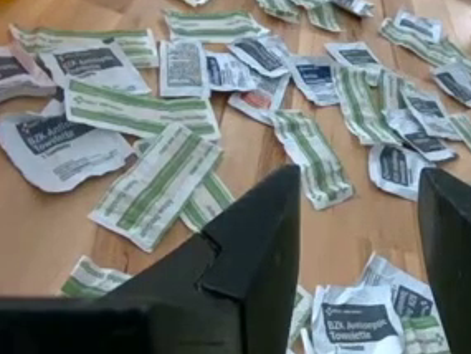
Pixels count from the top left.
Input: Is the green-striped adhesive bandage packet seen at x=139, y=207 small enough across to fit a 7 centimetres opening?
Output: Yep.
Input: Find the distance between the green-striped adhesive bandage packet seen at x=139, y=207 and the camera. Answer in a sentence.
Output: The distance between the camera and the green-striped adhesive bandage packet seen at x=139, y=207 comes out to 27 centimetres.
